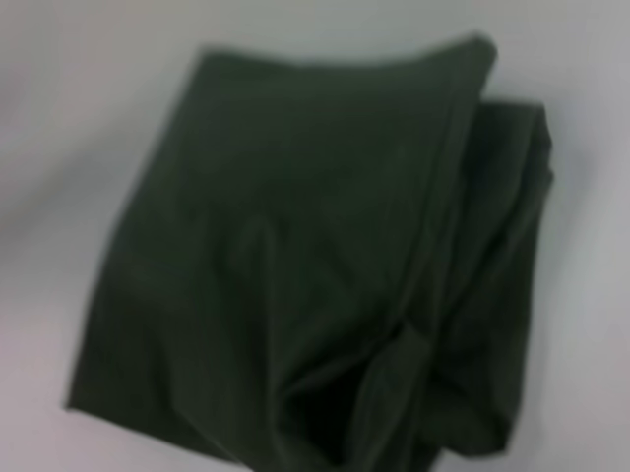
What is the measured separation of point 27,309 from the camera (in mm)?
390

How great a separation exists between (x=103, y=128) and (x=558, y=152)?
0.311 meters

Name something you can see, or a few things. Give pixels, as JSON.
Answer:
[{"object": "shirt", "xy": [296, 246]}]

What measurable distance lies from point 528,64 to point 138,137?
26.5cm

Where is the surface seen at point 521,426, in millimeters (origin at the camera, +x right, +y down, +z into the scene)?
(96, 90, 288)

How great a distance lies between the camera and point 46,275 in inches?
15.59

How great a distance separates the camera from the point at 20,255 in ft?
1.341

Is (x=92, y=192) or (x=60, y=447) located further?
(x=92, y=192)

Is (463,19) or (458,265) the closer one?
(458,265)

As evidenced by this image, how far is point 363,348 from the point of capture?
25.6 cm

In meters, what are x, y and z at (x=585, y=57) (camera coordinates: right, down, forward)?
(0.158, -0.108, 0.359)

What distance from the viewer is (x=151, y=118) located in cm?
43.2

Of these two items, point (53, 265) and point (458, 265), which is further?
point (53, 265)

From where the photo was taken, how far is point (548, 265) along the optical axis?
315 millimetres

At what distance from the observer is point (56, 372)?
0.364m

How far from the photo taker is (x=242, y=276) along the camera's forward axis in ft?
1.006

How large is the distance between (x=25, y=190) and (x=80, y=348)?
0.146 m

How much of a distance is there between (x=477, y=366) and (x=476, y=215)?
0.238 feet
